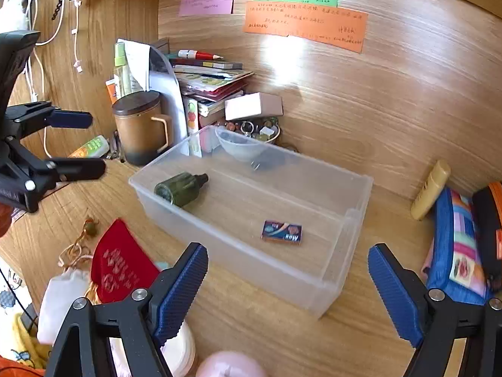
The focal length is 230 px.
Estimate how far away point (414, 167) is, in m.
0.348
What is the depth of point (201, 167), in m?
0.364
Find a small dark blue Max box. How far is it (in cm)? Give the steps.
Location: (274, 230)
Opposite edges: (262, 229), (301, 234)
Span in the image = √((301 - 262)² + (234 - 229)²) = 39 px
True span ≈ 4.8 cm
Depth = focal length · true span / span in the image = 230 · 4.8 / 39 = 28.3 cm
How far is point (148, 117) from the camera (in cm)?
32.1
